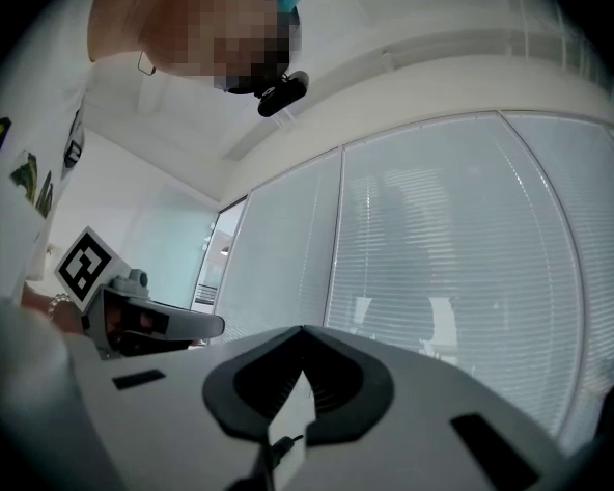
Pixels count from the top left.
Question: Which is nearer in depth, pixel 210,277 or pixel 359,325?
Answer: pixel 359,325

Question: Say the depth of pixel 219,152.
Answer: Approximately 232.2 cm.

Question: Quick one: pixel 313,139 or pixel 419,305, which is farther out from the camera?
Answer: Pixel 313,139, by depth.

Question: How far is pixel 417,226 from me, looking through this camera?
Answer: The depth is 56.9 cm.

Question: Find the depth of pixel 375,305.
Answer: Approximately 56.6 cm.

